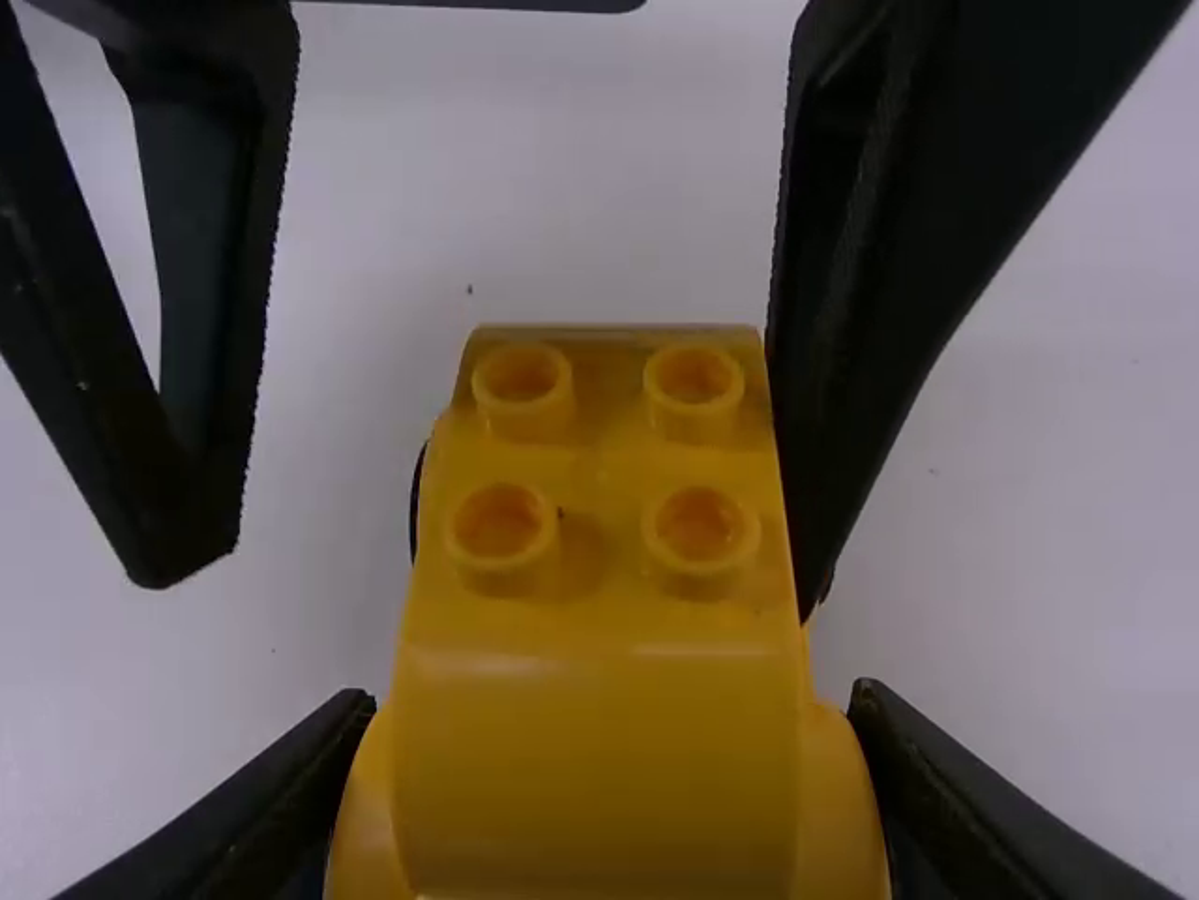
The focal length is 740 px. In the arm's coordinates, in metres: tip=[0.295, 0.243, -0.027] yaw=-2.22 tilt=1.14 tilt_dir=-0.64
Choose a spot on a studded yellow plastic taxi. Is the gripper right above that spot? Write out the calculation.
Studded yellow plastic taxi: at (600, 750)
Where the gripper would land: (607, 728)
Error right in the picture ~ 0.001 m
Error up in the picture ~ -0.014 m
Picture right, in the arm's axes = (cos(yaw), sin(yaw)) = (cos(-2.22), sin(-2.22)) = (-0.605, -0.797)
Picture up, in the arm's axes = (-sin(yaw), cos(yaw)) = (0.797, -0.605)
Move = error right * picture right + error up * picture up = 0.001 * (-0.605, -0.797) + (-0.014) * (0.797, -0.605) = (-0.012, 0.008) m
Target = tip + move = (0.295, 0.243) + (-0.012, 0.008) = (0.283, 0.251) m
Length of the move = sqrt((-0.012)**2 + 0.008**2) = 0.014 m
Lined up (within 0.02 m)? 0.014 < 0.02, so yes
